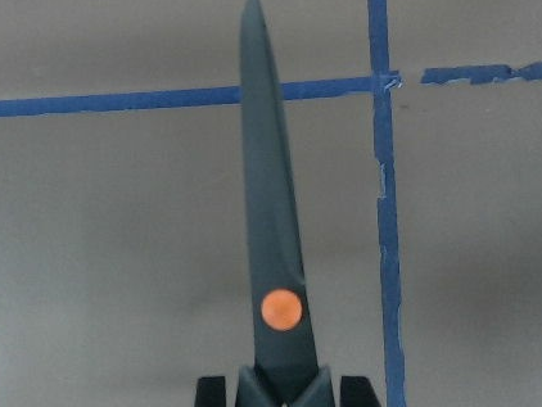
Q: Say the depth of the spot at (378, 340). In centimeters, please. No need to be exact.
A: Roughly 32cm.
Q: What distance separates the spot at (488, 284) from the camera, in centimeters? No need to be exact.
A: Roughly 32cm from the viewpoint.
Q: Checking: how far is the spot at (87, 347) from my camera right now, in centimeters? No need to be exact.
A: 33cm or so.
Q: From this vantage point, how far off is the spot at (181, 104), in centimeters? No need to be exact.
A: Approximately 34cm.
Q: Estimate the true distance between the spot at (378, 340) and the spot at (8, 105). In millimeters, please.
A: Just about 251mm.
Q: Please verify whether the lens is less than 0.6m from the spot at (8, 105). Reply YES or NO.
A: YES
